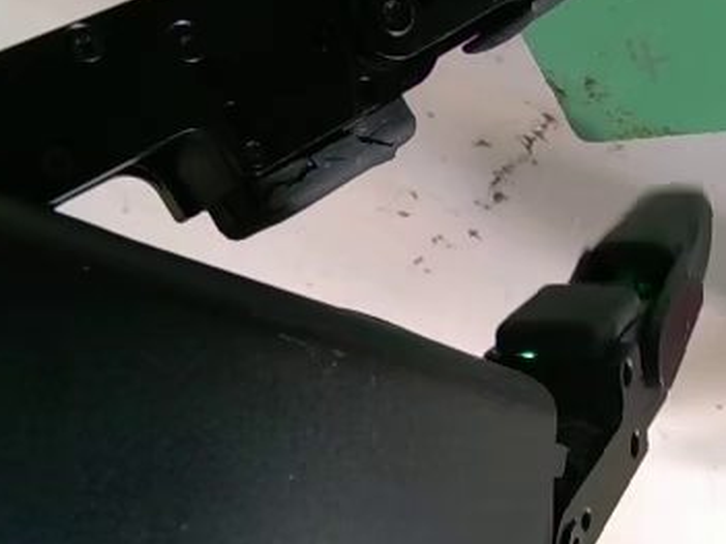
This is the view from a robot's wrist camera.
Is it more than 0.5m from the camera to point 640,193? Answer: No.
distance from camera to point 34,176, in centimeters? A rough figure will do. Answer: 8cm.
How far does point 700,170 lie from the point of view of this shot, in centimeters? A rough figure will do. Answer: 23cm.
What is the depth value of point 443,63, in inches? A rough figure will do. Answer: 10in.
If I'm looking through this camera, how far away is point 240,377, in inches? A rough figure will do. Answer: 3in.
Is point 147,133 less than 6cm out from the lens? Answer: No.
